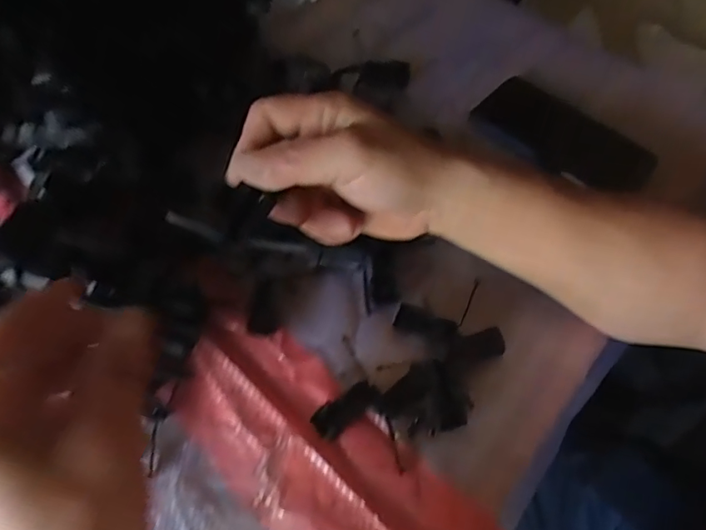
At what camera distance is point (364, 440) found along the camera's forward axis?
333mm

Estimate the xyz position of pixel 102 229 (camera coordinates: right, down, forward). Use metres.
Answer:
(-0.170, -0.021, 0.392)

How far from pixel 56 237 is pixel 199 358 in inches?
4.73

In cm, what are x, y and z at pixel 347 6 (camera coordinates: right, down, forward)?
(0.1, -26.5, 57.7)

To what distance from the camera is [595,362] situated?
1.166 feet

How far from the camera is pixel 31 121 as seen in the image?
14.76 inches

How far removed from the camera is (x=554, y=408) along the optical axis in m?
0.338

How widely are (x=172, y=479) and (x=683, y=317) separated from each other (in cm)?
35.0

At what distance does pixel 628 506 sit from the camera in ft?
1.326

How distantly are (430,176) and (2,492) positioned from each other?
23.2 centimetres

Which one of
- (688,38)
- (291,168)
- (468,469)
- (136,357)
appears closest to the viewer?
(136,357)

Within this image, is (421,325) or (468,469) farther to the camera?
(421,325)

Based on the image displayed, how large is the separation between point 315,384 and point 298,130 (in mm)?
169

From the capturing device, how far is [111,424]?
0.666 ft

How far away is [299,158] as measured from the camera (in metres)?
0.280

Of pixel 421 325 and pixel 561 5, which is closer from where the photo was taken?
pixel 421 325

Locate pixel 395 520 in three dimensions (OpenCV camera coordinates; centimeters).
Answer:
(2.7, 16.0, 30.3)

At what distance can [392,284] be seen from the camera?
0.389 meters

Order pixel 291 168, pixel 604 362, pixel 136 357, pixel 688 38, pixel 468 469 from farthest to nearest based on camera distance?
pixel 688 38 > pixel 604 362 > pixel 468 469 > pixel 291 168 > pixel 136 357

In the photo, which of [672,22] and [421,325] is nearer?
[421,325]

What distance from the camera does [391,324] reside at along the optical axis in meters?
0.377

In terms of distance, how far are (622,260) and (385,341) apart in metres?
0.170

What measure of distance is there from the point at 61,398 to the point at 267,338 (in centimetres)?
18.4
